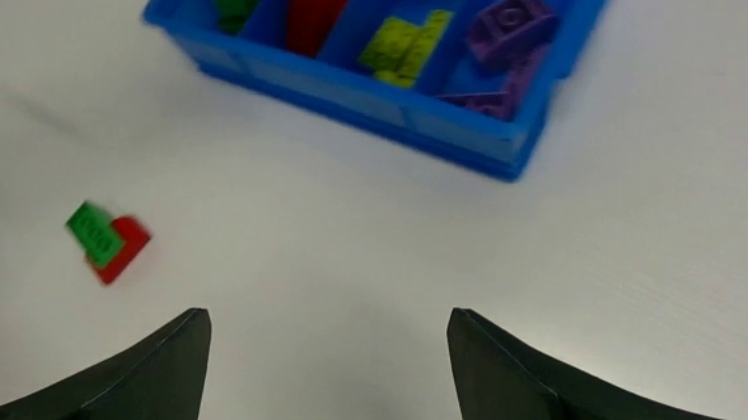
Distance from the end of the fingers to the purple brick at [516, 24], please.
Close to 31.6 centimeters.

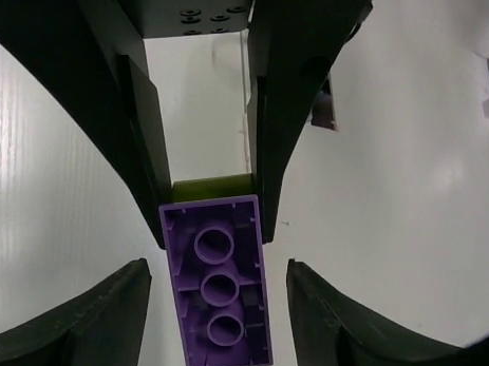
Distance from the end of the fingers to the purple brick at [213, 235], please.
Close to 1.4 centimeters.

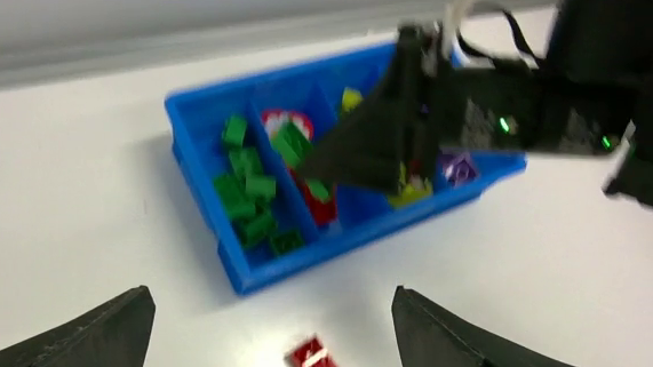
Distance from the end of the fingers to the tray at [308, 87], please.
Close to 40.2 centimeters.

